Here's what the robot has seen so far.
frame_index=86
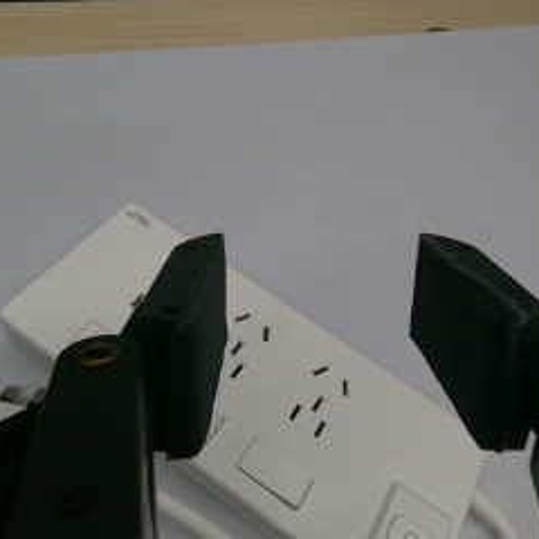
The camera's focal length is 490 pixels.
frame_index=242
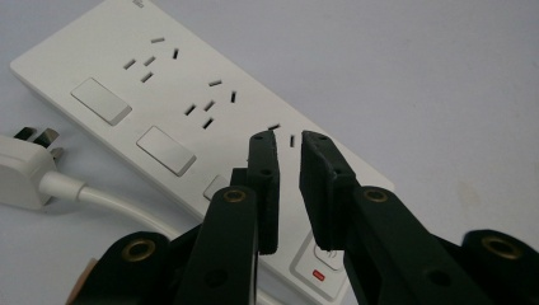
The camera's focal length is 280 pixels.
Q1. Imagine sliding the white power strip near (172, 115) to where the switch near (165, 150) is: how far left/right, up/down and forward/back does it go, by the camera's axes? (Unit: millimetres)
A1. Left: 0 mm, down: 20 mm and back: 9 mm.

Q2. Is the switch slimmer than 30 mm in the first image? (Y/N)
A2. Y.

